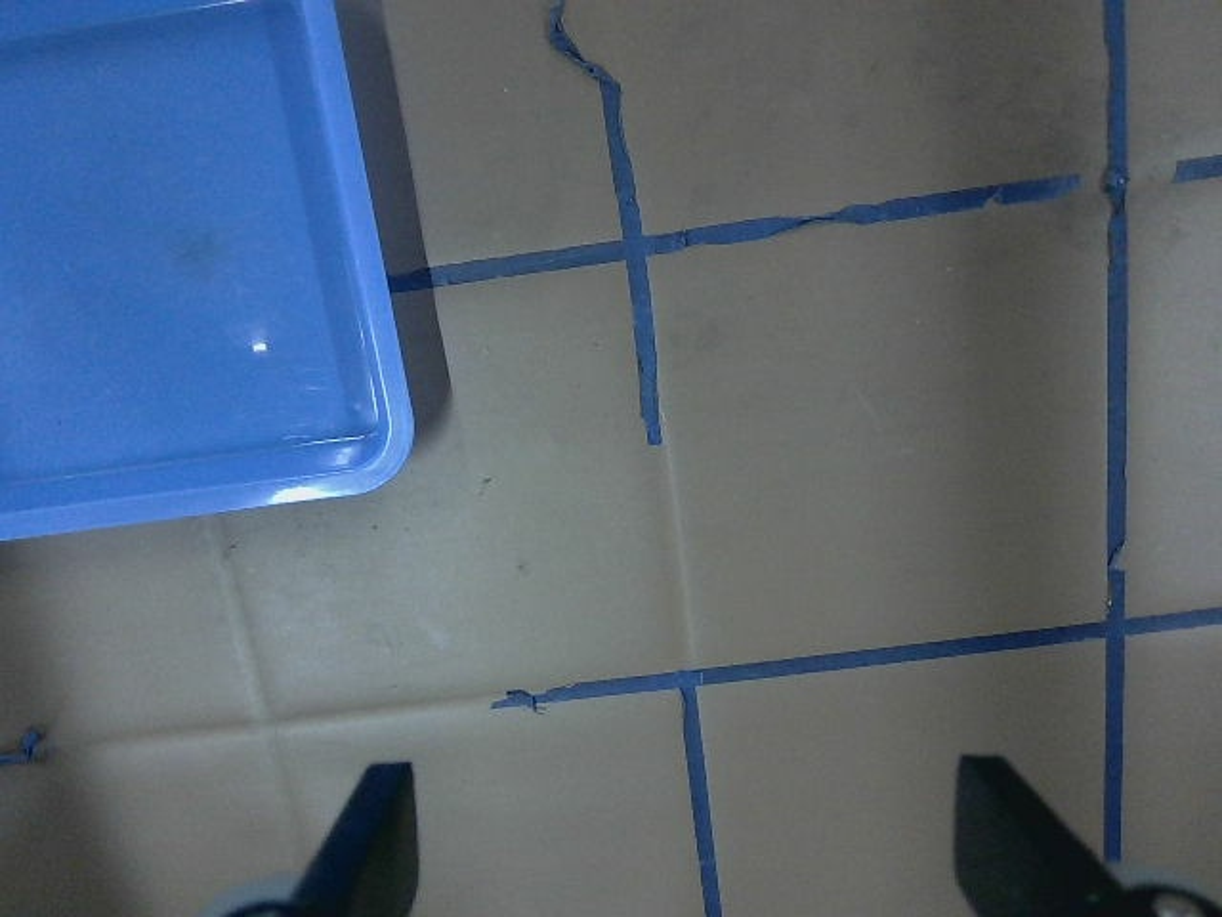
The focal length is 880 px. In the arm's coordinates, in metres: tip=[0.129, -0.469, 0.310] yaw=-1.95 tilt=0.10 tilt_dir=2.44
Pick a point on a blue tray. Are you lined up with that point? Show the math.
Blue tray: at (201, 362)
Going straight down, the gripper lands at: (658, 456)
Gap right in the image ~ -0.238 m
Gap up in the image ~ 0.055 m
Image right, in the arm's axes = (cos(yaw), sin(yaw)) = (cos(-1.95), sin(-1.95)) = (-0.370, -0.929)
Image up, in the arm's axes = (-sin(yaw), cos(yaw)) = (0.929, -0.370)
Move = gap right * image right + gap up * image up = -0.238 * (-0.370, -0.929) + 0.055 * (0.929, -0.370) = (0.139, 0.201) m
Goal = tip + move = (0.129, -0.469) + (0.139, 0.201) = (0.268, -0.268) m
Length of the move = sqrt(0.139**2 + 0.201**2) = 0.244 m
Lined up (within 0.02 m)? 0.244 >= 0.02, so no
